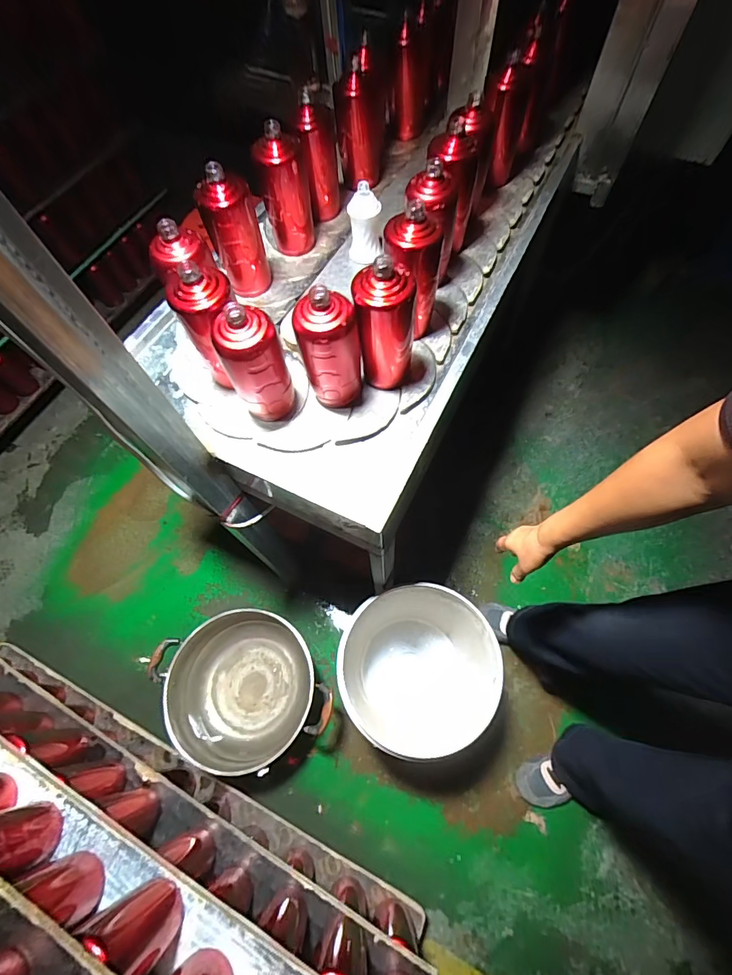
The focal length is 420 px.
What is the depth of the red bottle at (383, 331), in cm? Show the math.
Opposite edges: (383, 254), (383, 390)
Physical size: about 19.6 cm
Size in pixels = 390 - 254 = 136 px
Distance from the camera = focal length * physical size / size in pixels = 420 * 19.6 / 136 = 60.5 cm
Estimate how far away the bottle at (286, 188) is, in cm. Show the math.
Opposite edges: (267, 119), (304, 255)
Physical size: about 25.4 cm
Size in pixels = sqrt((304 - 267)^2 + (255 - 119)^2) = 141 px
Distance from the camera = focal length * physical size / size in pixels = 420 * 25.4 / 141 = 75.7 cm
